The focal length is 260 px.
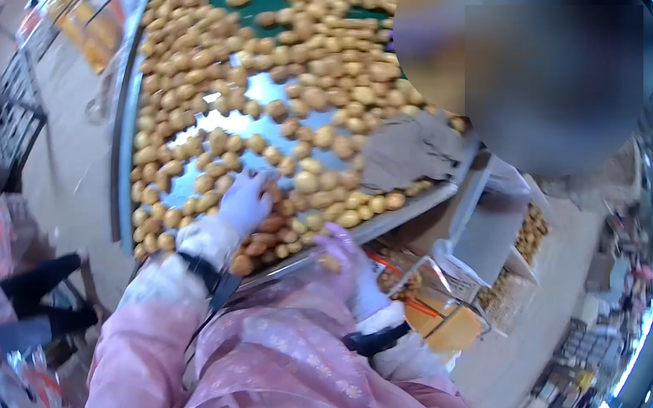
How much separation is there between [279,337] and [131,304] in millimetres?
215

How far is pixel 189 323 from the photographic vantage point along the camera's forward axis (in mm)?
287

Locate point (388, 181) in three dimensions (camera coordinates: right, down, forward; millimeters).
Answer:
(128, -46, 520)

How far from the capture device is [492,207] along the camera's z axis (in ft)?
3.338

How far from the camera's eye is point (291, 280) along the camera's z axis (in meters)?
0.658

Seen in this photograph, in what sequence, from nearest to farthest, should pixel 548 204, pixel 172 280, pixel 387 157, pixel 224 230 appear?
pixel 172 280, pixel 224 230, pixel 387 157, pixel 548 204

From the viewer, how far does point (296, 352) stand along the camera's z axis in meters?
0.310

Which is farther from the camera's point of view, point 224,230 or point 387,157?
point 387,157

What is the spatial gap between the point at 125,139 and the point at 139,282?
0.378m

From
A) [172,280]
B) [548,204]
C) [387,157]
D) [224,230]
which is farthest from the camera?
[548,204]

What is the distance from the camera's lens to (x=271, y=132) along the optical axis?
0.546 metres

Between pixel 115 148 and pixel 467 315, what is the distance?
3.717 feet

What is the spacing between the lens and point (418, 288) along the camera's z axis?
0.985 metres

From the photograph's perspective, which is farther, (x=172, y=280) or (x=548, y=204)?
(x=548, y=204)

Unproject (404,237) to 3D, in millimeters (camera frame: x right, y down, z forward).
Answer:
(313, 136, 1000)

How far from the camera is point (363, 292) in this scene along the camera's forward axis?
1.328 feet

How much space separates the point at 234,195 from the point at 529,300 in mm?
1691

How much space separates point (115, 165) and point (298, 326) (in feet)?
1.738

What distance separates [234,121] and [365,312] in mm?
474

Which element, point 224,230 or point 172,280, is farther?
point 224,230

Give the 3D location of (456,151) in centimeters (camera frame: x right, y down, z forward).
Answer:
(30.7, -11.9, 54.1)

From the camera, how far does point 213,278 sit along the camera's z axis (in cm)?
34.0

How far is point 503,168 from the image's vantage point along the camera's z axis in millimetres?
754
